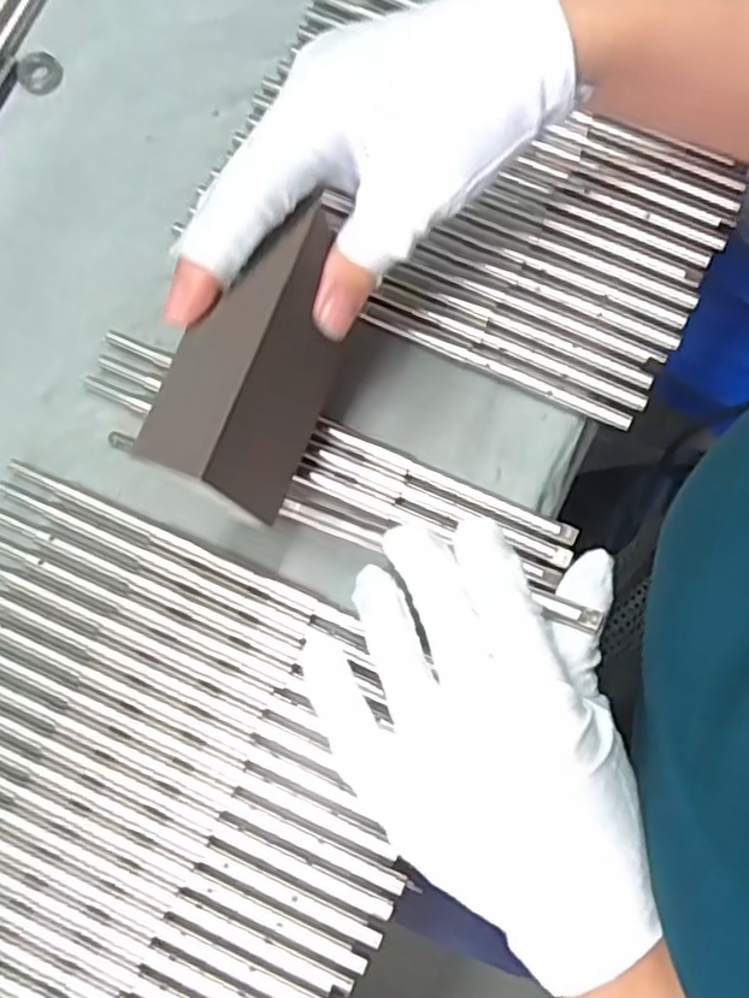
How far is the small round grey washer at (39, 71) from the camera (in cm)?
37.7
